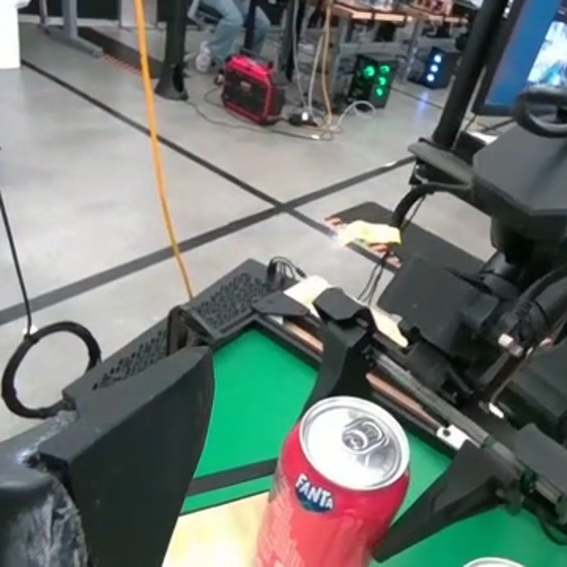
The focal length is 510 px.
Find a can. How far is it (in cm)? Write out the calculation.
Location: (342, 478)
Endpoints: (276, 473), (399, 507)
Size in pixels = sqrt((399 - 276)^2 + (507 - 473)^2) = 128 px
Real size: about 5.9 cm
Depth = focal length * real size / size in pixels = 510 * 5.9 / 128 = 23.5 cm
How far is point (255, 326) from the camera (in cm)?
69.7
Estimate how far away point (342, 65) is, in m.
4.44
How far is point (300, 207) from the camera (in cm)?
290.5
